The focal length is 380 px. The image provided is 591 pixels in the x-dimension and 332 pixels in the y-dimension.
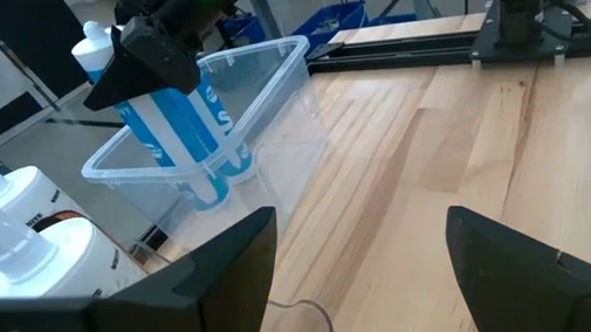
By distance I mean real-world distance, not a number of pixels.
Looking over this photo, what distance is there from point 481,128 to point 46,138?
169.88 inches

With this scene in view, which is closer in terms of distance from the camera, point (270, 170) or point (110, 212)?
point (270, 170)

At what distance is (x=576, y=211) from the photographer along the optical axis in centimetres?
31.6

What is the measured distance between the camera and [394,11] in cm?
293.4

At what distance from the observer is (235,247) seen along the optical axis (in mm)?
79

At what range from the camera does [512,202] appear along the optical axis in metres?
0.35

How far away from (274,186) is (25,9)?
4620 mm

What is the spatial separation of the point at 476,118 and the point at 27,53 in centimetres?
466.8

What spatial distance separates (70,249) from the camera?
6.32 inches

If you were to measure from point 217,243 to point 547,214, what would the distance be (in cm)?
34.6

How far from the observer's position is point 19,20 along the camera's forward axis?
152.93 inches

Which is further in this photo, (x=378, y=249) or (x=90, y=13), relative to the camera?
(x=90, y=13)

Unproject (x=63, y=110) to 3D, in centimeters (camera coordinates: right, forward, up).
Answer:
(-252.7, 435.6, 61.1)

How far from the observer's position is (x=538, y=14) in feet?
1.57

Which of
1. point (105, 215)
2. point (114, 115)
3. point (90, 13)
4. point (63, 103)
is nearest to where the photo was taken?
point (105, 215)

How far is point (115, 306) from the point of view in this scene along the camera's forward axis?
0.04m

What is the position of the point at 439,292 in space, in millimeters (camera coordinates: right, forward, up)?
(123, 314, -108)

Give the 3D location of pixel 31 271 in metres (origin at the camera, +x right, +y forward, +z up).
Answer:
(-0.101, 0.154, -0.041)

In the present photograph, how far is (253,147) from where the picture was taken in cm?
38.0

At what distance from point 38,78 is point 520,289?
16.667ft

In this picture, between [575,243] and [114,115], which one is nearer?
[575,243]

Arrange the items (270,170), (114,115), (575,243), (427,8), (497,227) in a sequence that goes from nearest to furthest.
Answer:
(497,227) → (575,243) → (270,170) → (427,8) → (114,115)

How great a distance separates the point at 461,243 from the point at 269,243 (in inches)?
1.92
